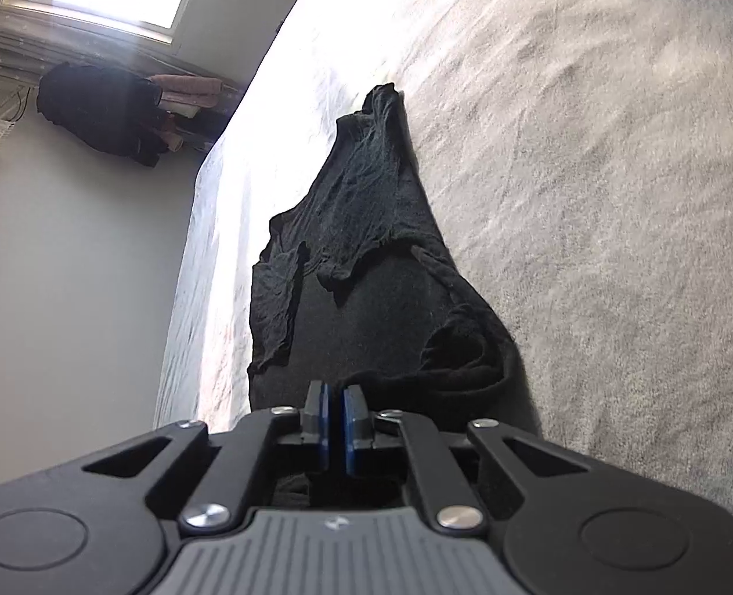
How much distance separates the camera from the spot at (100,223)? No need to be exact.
208 centimeters
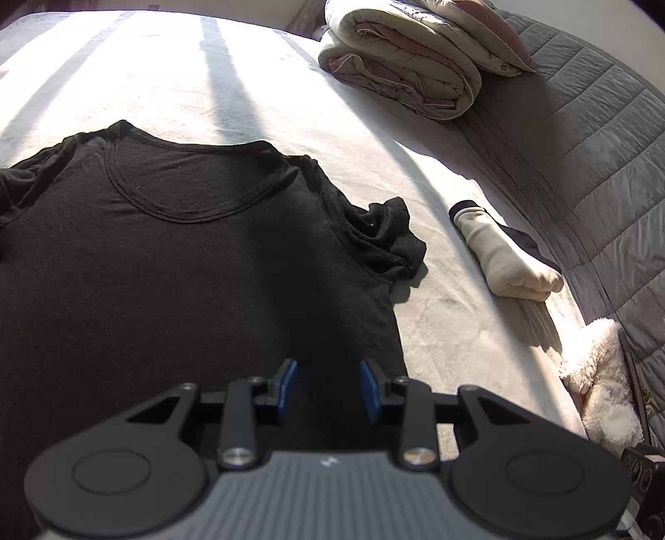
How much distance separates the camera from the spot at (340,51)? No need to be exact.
70 centimeters
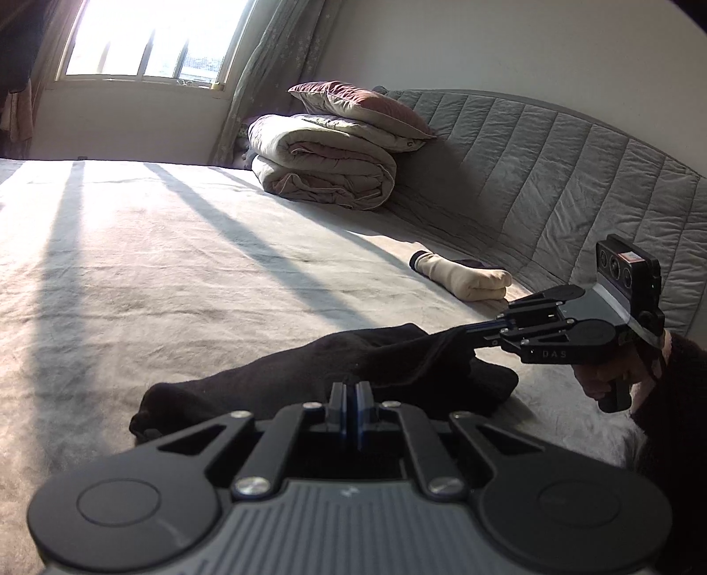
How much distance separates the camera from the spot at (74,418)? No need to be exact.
17 centimeters
